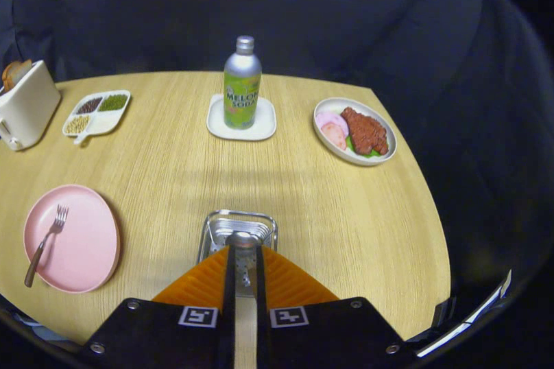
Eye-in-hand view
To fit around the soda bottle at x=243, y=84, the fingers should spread 0.058 m.
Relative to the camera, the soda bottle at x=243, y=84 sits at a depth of 0.334 m.
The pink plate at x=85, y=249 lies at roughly 0.248 m from the camera.
